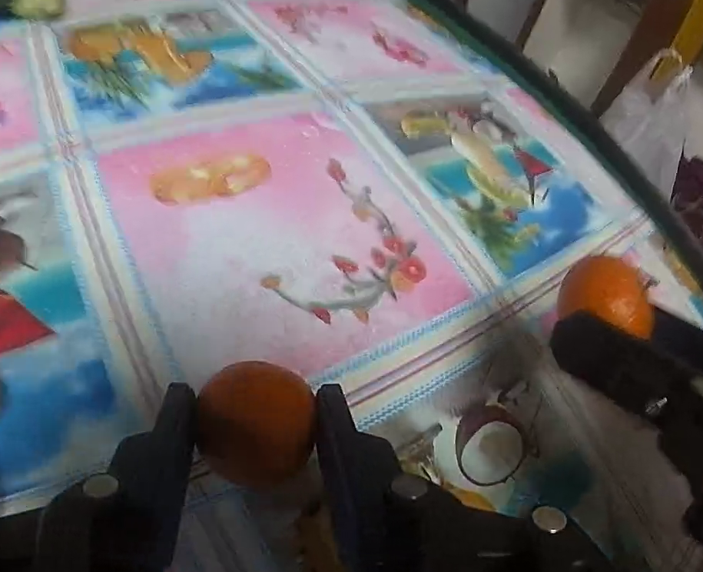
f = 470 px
- farther item, the small orange at 256,422 vs pixel 149,53: pixel 149,53
- pixel 557,223 minus pixel 65,370 depth (mm): 120
- deeper object, pixel 223,199 vs pixel 37,453: pixel 223,199
- spatial distance pixel 557,223 to the small orange at 256,422 (mm): 209
- pixel 14,493 range from camera (mm): 100
